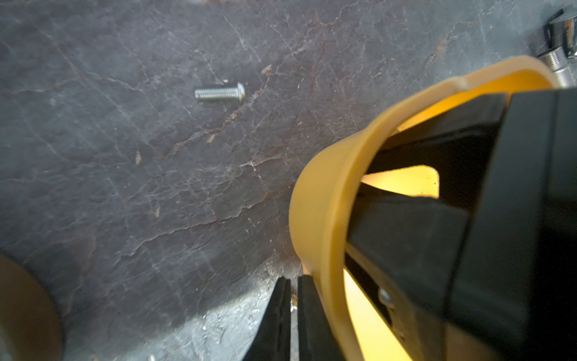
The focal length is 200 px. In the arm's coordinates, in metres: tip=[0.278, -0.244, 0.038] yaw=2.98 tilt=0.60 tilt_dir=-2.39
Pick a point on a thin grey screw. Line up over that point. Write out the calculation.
Thin grey screw: pixel (209, 93)
Going straight down, the gripper lands at: (273, 266)
Gap right in the picture ≈ -0.035 m
Gap up in the picture ≈ 0.091 m
Picture right, in the arm's axes = (cos(yaw), sin(yaw)) = (cos(2.98), sin(2.98)) = (-0.987, 0.161)
Picture up, in the arm's axes = (-sin(yaw), cos(yaw)) = (-0.161, -0.987)
Move = gap right · picture right + gap up · picture up = -0.035 · (-0.987, 0.161) + 0.091 · (-0.161, -0.987) = (0.020, -0.095) m
New position = tip + move = (0.278, -0.244) + (0.020, -0.095) = (0.298, -0.339) m
Distance to move = √(0.020² + (-0.095)²) = 0.097 m
Already lined up (within 0.02 m)? 0.097 ≥ 0.02, so no
